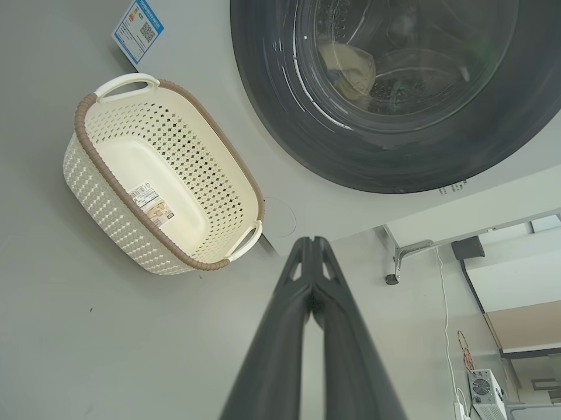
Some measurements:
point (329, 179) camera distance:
526mm
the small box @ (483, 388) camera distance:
1918mm
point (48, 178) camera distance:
456mm
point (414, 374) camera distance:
1225mm
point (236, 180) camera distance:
593mm
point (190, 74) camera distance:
573mm
